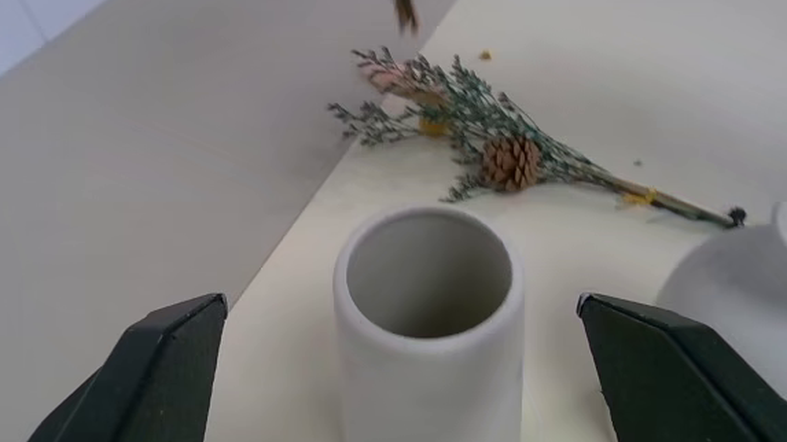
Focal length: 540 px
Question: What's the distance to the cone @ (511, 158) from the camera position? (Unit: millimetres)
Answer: 338 millimetres.

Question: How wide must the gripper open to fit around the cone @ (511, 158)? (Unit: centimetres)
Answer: 3.5 centimetres.

